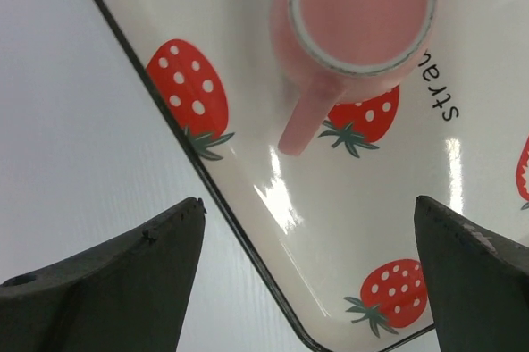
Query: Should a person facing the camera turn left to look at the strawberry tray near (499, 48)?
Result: Yes.
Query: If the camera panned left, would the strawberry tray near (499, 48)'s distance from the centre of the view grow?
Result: Yes.
